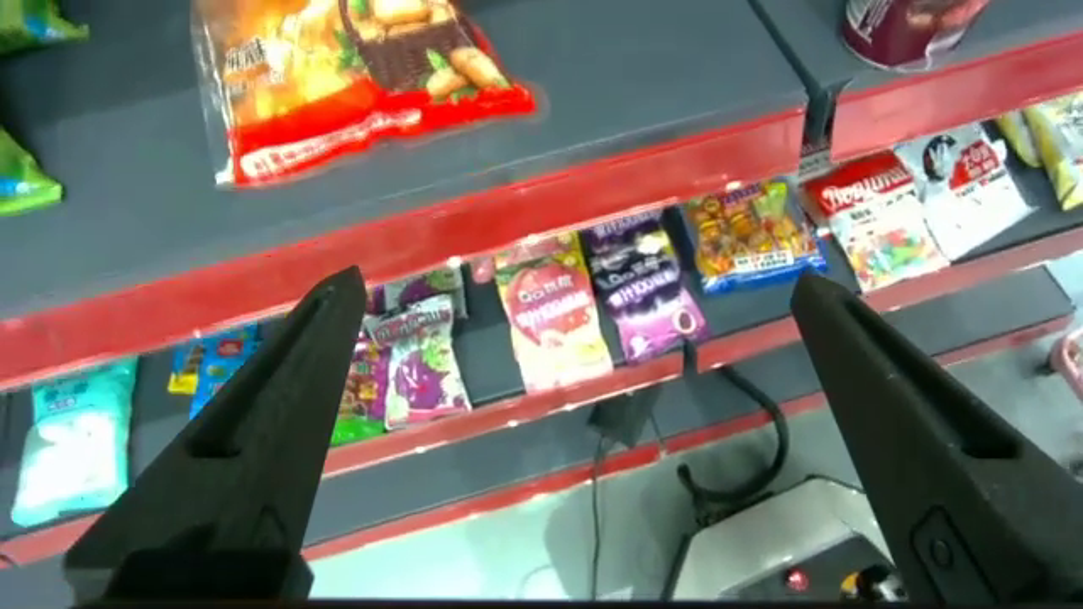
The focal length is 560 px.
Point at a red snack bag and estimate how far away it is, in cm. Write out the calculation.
Pixel: (335, 75)
Edge pixels: (205, 96), (489, 49)
Size in the image = sqrt((489 - 205)^2 + (96 - 49)^2) = 288 px
Actual size ≈ 15.9 cm
Depth = focal length * actual size / size in the image = 560 * 15.9 / 288 = 30.9 cm
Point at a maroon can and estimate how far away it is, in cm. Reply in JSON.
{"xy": [901, 32], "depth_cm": 30.2}
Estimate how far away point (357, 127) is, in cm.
30.9
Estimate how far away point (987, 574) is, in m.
0.071
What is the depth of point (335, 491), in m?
1.017
